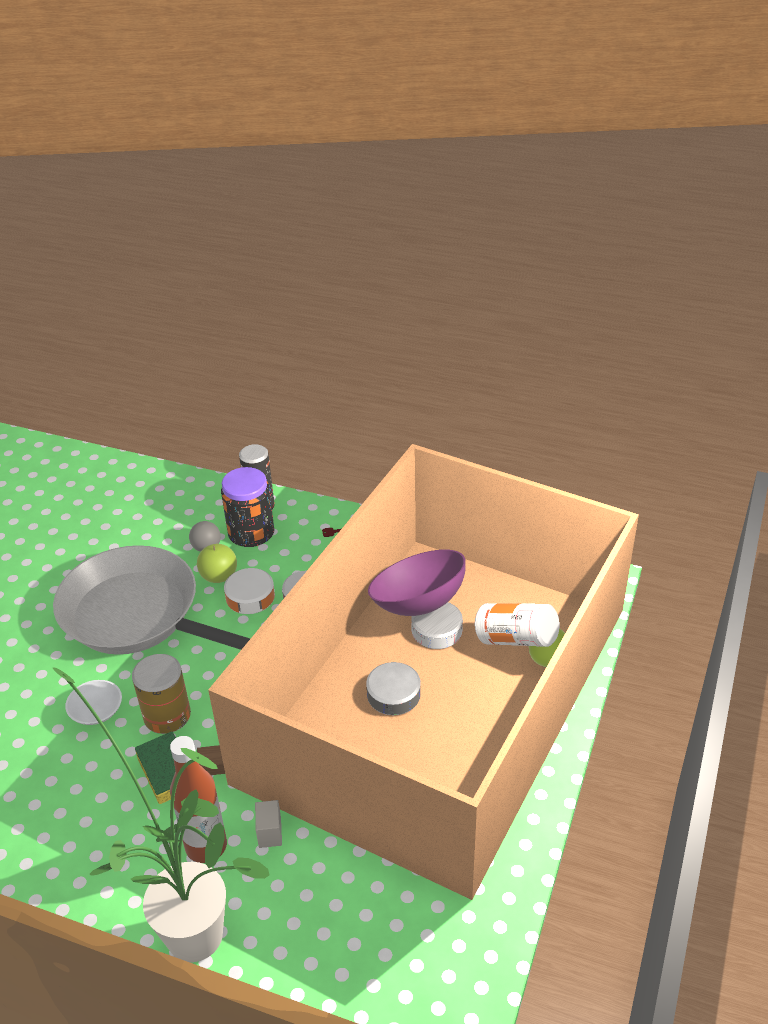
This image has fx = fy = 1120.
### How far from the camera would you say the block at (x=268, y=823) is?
I'd say 1.56 metres.

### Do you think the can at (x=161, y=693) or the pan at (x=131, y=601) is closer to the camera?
The can is the nearer one.

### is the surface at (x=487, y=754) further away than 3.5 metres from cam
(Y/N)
N

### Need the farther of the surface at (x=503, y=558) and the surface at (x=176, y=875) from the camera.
The surface at (x=503, y=558) is further away.

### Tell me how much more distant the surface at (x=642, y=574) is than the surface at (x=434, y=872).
It's 1.31 metres farther away.

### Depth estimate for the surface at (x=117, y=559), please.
1.99 metres from the camera.

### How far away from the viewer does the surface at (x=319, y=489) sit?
The surface at (x=319, y=489) sits about 3.11 metres away.

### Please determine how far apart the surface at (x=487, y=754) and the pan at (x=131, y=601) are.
About 0.68 metres apart.

